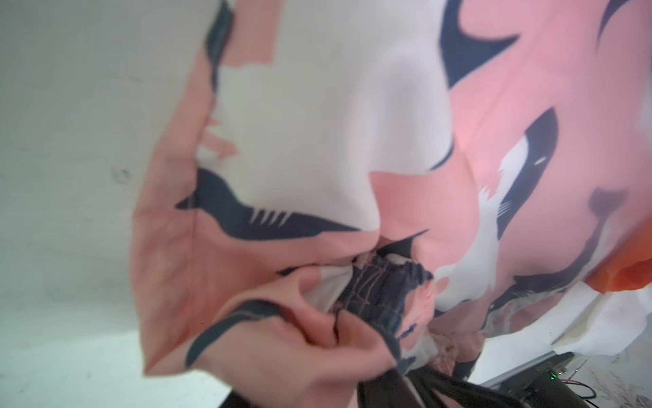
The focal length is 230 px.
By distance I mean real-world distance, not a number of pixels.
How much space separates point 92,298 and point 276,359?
64 millimetres

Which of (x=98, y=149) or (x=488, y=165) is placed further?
(x=488, y=165)

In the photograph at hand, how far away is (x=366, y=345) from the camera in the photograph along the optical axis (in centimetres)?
6.6

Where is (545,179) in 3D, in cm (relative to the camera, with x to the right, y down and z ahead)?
(11.9, -1.1, 12.2)

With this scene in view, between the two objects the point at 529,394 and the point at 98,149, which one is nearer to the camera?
the point at 98,149

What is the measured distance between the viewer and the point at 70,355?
0.08 meters

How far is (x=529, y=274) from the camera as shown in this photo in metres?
0.17

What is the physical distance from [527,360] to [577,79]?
0.40 meters

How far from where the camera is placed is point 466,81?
0.07 m

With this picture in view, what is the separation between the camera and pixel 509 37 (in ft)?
0.23

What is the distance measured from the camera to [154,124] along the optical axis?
59mm

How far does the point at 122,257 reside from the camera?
0.07 metres

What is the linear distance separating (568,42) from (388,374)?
0.402 ft

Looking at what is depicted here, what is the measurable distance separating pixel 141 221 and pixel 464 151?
0.362ft

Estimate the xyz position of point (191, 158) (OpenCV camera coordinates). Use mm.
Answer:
(-35, -11, 61)

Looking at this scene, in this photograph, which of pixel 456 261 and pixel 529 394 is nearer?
pixel 456 261

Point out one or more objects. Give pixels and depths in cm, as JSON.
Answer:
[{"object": "pink shorts", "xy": [529, 141], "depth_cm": 10.3}]

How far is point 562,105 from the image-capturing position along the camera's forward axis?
0.324 ft
